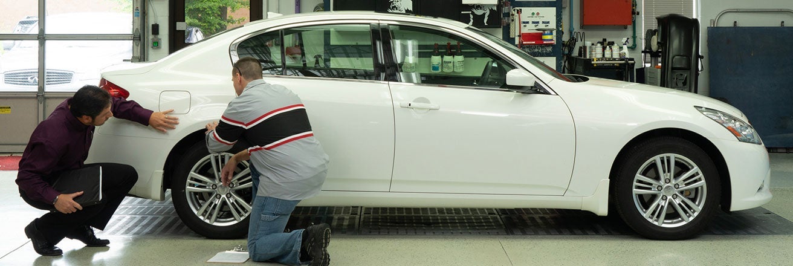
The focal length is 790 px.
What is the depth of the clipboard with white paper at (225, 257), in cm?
424.6
